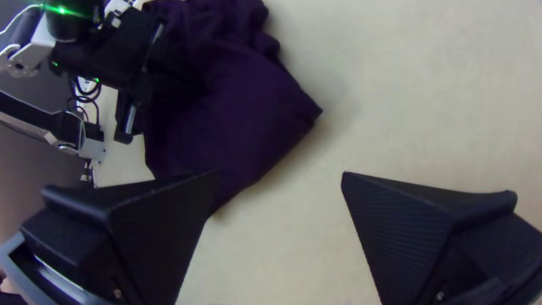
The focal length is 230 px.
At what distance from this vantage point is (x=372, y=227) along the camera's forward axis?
83mm

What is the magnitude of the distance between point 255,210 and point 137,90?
0.17 m

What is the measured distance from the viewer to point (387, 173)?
0.18 m

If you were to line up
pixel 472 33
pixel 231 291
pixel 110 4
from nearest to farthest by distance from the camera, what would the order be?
pixel 472 33 < pixel 231 291 < pixel 110 4

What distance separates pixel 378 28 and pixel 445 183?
0.546ft

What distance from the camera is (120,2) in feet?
2.22

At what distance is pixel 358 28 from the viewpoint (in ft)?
0.67

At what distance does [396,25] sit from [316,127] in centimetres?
13.6

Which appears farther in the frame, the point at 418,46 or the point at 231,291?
the point at 231,291

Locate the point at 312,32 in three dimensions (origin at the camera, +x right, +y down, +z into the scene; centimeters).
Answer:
(4.5, -13.2, 22.8)

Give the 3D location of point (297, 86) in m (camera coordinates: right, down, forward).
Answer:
(0.024, -0.061, 0.207)

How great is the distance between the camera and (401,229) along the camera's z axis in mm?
64

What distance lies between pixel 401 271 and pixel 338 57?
0.20 m

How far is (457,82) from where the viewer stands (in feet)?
0.51

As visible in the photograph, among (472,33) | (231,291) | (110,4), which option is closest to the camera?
(472,33)

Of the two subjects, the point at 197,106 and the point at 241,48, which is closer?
the point at 241,48

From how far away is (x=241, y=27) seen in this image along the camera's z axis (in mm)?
240

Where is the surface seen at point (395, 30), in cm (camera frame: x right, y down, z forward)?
(12.5, -11.9, 18.5)

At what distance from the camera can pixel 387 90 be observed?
0.19 meters

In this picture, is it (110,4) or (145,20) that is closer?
(145,20)

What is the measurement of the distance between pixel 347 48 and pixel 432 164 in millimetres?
140

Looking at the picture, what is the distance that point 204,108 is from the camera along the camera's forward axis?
0.26 metres

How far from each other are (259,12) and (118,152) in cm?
37.4
